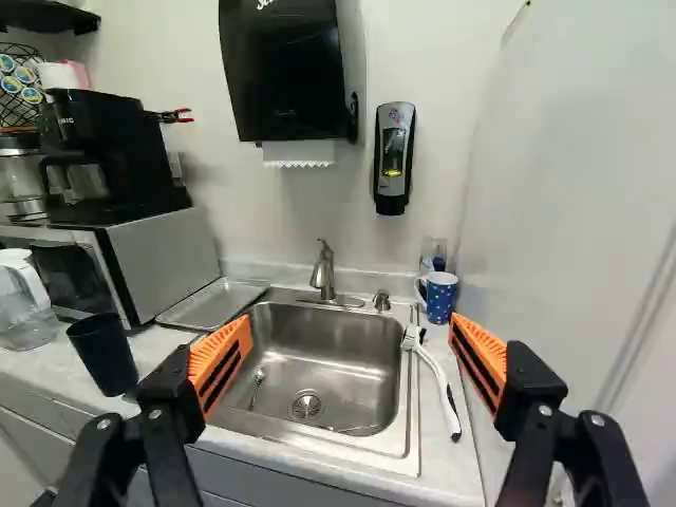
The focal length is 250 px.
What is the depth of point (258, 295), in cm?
93.7
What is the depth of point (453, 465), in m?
0.411
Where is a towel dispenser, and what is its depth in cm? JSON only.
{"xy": [280, 44], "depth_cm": 54.2}
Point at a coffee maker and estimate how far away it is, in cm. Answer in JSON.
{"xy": [107, 174], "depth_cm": 72.9}
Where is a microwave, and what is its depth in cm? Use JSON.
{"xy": [134, 268], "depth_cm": 70.9}
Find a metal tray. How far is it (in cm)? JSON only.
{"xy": [214, 305], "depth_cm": 88.7}
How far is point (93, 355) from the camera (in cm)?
50.7
